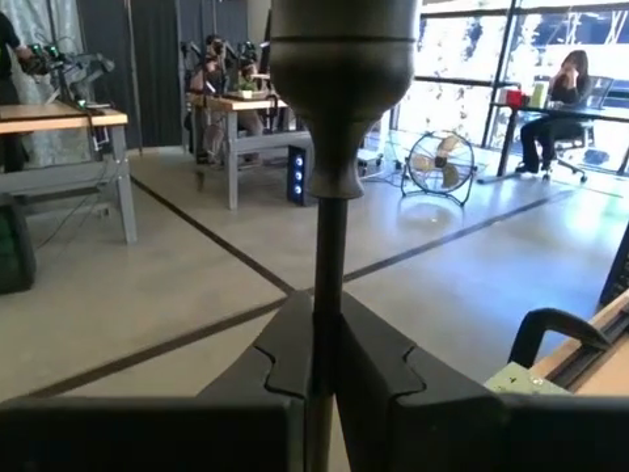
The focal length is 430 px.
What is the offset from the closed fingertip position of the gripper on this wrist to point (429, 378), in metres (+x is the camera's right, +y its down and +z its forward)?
(0.015, 0.001, -0.046)

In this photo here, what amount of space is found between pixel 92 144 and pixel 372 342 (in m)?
2.99

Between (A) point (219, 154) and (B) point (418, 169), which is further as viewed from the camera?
(B) point (418, 169)

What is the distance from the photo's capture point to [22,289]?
2189 mm

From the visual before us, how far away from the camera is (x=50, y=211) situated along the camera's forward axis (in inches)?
125.75

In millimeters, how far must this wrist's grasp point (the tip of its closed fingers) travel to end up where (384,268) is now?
2574

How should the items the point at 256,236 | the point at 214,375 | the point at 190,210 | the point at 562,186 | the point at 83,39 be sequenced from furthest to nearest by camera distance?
the point at 562,186 > the point at 83,39 > the point at 190,210 > the point at 256,236 > the point at 214,375

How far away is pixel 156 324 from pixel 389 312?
116.7 centimetres

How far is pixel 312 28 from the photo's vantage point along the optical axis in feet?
0.26

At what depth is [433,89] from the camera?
4973 mm

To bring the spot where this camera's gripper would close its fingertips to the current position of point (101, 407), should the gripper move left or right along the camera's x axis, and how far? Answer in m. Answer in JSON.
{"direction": "left", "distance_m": 0.020}

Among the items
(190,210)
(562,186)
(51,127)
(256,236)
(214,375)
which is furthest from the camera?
(562,186)

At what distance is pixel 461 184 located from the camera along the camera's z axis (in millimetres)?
3851

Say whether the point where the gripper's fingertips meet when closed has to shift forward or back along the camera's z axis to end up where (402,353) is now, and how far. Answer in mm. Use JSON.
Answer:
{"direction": "back", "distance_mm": 38}

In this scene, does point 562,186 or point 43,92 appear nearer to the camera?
point 43,92

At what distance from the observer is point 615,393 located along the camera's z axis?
536 mm

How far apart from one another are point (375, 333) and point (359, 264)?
2.58 m

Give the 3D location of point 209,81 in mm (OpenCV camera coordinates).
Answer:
(-854, -1242, 3372)

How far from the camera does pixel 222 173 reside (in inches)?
167.57

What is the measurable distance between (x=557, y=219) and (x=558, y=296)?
1.31 m

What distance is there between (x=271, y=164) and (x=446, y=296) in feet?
8.65

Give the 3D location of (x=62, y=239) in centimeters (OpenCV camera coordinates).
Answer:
(-175.6, 2.2, 281.9)

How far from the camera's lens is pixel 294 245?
2926mm

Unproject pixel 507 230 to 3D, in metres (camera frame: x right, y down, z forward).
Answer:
(1.437, -0.044, 3.276)

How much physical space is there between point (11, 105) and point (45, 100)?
210 millimetres

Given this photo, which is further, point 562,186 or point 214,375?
point 562,186

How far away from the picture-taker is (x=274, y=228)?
10.438ft
